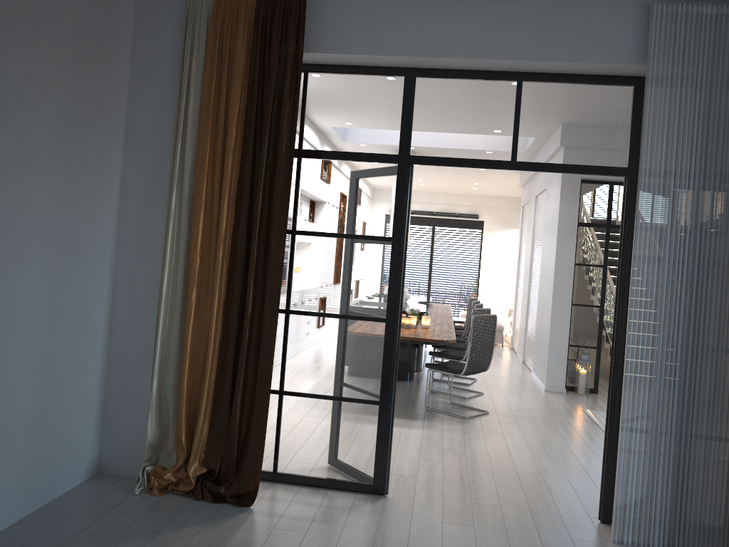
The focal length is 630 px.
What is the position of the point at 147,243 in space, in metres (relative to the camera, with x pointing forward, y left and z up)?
(3.97, 1.37, 0.09)

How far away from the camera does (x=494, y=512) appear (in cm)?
384

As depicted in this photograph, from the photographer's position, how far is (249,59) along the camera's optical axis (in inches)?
151

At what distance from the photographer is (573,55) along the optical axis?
365 centimetres

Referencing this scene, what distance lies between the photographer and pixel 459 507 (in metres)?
3.88

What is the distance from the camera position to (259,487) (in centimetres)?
395

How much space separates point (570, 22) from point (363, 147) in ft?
4.65

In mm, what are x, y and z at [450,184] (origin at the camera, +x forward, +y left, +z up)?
(14638, -1990, 1672)

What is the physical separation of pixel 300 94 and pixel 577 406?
197 inches

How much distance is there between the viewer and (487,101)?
3.93 metres

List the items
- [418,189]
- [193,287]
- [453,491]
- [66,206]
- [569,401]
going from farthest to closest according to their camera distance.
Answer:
[418,189]
[569,401]
[453,491]
[193,287]
[66,206]

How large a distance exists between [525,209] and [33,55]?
31.7 feet

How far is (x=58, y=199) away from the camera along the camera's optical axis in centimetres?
337

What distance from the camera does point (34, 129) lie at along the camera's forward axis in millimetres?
3134

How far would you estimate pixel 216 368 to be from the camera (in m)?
3.80

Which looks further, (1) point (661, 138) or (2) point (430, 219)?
(2) point (430, 219)

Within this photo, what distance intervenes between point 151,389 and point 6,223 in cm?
132

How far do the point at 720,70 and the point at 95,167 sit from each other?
3.60 meters

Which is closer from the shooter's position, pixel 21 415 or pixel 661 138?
pixel 21 415

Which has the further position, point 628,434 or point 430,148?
point 430,148

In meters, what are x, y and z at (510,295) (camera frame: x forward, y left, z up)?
(16.17, -3.73, -1.00)

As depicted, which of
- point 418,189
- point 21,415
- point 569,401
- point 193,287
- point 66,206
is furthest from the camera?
point 418,189

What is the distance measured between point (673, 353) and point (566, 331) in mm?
4463
